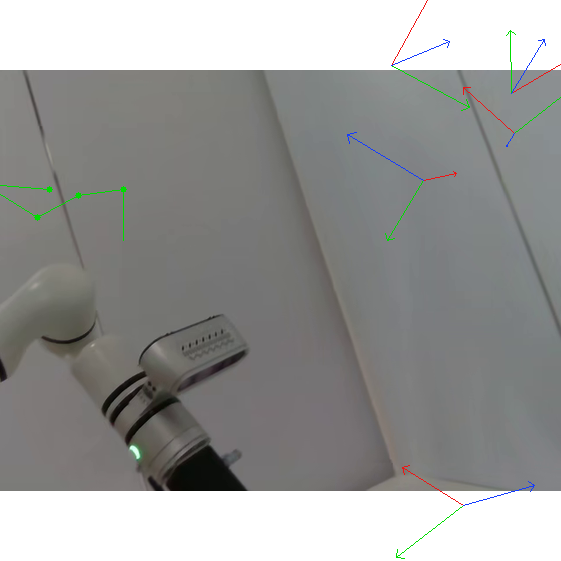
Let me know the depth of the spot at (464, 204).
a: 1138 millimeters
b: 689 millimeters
b
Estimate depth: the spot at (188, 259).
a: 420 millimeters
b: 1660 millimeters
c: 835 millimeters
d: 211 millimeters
c
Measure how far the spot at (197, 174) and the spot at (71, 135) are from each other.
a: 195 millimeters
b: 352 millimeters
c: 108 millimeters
a
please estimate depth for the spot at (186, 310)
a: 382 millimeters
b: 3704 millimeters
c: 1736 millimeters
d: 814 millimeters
d
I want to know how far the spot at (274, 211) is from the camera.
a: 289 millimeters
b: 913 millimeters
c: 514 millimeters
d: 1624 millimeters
b
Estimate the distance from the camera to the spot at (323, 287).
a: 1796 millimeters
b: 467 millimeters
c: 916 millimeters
c
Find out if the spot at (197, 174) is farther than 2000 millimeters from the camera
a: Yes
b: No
b
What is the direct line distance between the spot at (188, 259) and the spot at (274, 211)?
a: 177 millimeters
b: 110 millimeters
a
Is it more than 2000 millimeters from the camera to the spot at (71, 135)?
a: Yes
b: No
b
